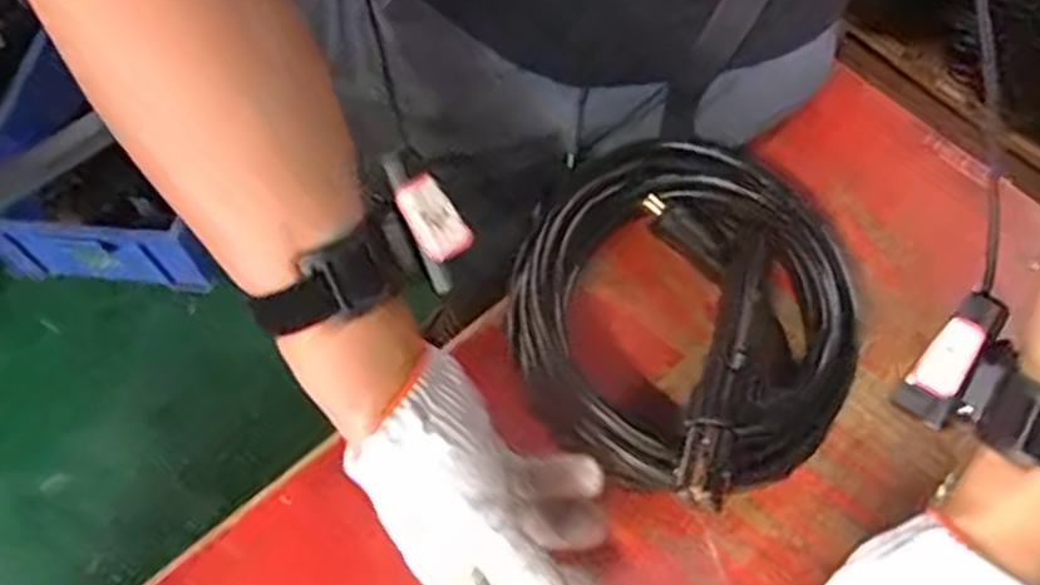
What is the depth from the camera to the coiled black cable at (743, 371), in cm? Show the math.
Opposite edges: (694, 140), (697, 503)
Real span across the line of sight ≈ 23.2 cm
Span in pixels = √((697 − 694)² + (503 − 140)²) = 363 px
Focal length ≈ 880 px
Depth = focal length × real span / span in pixels = 880 × 23.2 / 363 = 56.2 cm
